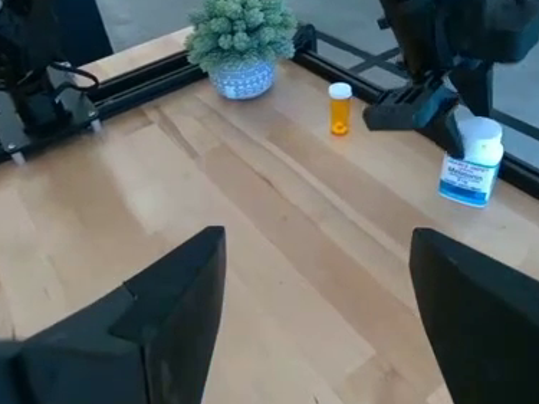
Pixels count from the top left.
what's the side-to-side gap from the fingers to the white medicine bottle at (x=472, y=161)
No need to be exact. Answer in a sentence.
The TCP must translate sideways to align with the white medicine bottle at (x=472, y=161), by 0.17 metres to the right.
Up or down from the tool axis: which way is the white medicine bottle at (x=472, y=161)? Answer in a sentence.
In the gripper's own frame, the vertical direction toward the white medicine bottle at (x=472, y=161) is down.
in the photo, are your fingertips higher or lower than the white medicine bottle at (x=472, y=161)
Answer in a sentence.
The fingertips are lower in the photo.
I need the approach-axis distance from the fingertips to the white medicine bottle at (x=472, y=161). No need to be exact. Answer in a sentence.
To be level with the white medicine bottle at (x=472, y=161), the gripper must still advance 0.31 metres.
